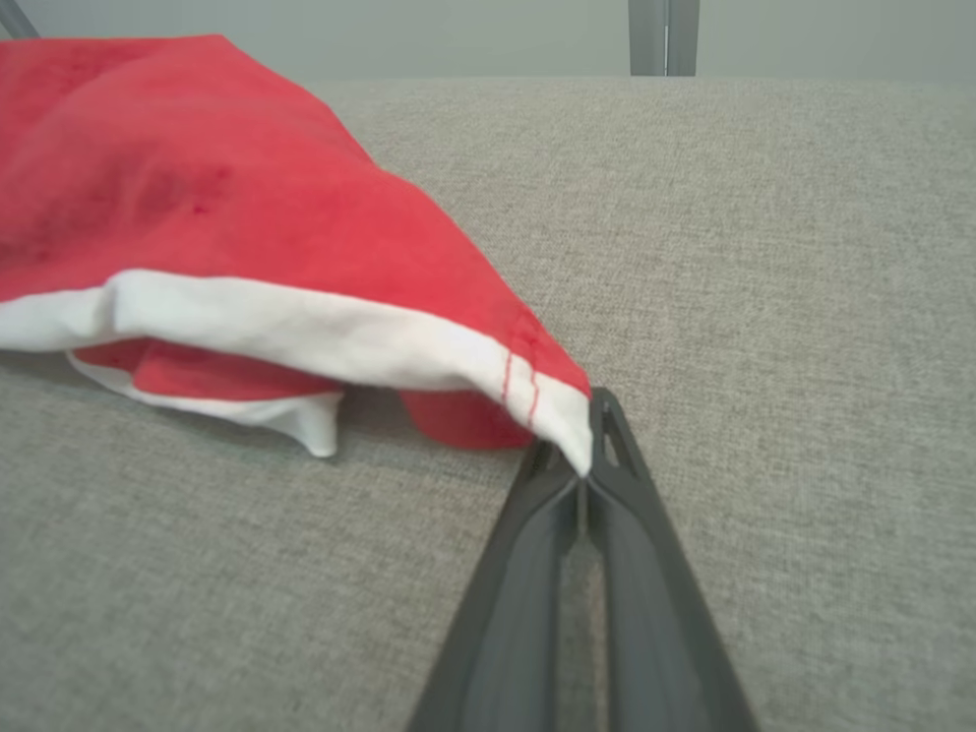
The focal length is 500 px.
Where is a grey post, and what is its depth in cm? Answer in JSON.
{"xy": [662, 36], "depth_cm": 49.2}
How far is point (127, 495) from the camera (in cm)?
11.1
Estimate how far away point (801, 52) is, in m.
0.468
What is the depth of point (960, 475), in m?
0.091
